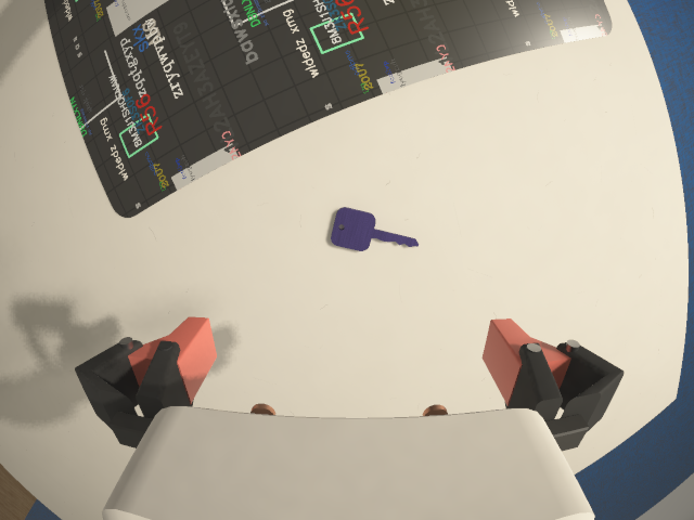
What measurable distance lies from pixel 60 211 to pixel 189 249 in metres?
0.133

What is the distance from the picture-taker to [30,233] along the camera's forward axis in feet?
0.743

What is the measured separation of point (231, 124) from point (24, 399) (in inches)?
18.18

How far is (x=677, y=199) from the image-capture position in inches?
9.36

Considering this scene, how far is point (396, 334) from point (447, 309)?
1.77 inches

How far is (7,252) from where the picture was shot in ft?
0.757

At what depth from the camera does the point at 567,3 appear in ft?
0.595

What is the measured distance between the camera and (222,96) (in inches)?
8.04

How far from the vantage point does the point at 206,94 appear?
0.665 ft

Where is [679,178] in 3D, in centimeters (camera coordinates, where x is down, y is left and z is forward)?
(-8.3, -33.9, 23.0)

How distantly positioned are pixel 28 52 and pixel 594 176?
1.646 feet

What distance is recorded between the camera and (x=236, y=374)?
277mm

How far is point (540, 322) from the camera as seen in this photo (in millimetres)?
272

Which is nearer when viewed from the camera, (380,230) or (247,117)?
(247,117)

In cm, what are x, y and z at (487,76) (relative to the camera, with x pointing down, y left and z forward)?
(-12.9, -9.8, 20.5)

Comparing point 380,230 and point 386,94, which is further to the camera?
point 380,230
